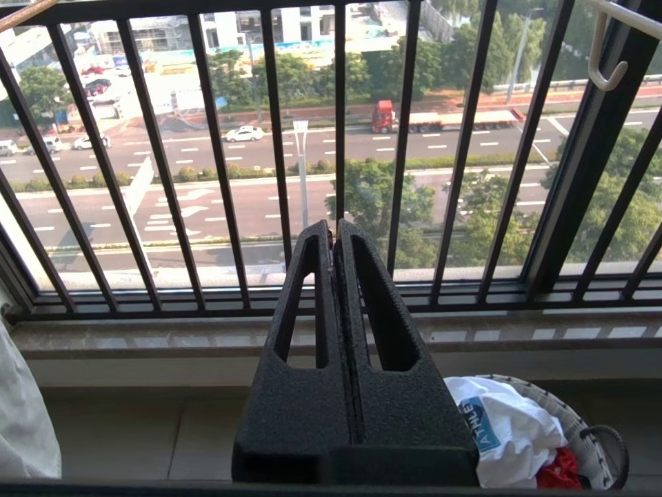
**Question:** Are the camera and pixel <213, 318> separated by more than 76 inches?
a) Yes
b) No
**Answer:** b

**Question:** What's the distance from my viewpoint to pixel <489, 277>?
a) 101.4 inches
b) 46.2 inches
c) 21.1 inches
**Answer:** b

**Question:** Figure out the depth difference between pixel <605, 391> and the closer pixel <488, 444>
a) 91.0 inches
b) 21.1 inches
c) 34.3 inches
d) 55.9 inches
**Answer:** b

